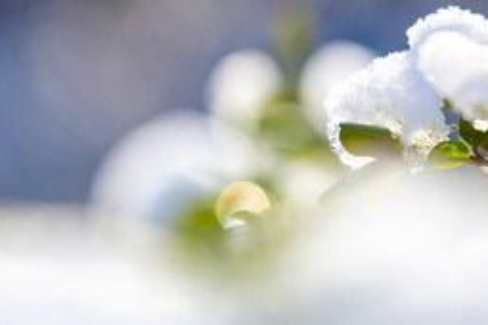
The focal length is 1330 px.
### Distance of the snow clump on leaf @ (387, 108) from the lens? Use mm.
~283 mm

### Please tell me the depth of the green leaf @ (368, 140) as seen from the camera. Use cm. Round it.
~28 cm

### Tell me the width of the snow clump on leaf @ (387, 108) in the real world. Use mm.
~25 mm

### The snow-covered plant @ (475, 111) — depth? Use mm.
~271 mm

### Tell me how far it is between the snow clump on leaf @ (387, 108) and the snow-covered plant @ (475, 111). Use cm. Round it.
~2 cm

